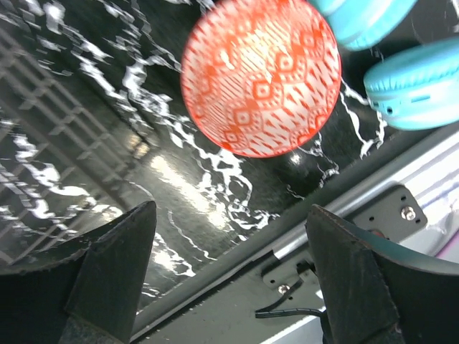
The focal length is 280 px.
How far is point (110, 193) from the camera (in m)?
0.302
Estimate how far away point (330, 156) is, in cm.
29.5
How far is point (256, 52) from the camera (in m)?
0.240
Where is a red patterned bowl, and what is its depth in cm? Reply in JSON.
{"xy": [262, 64], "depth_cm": 24.5}
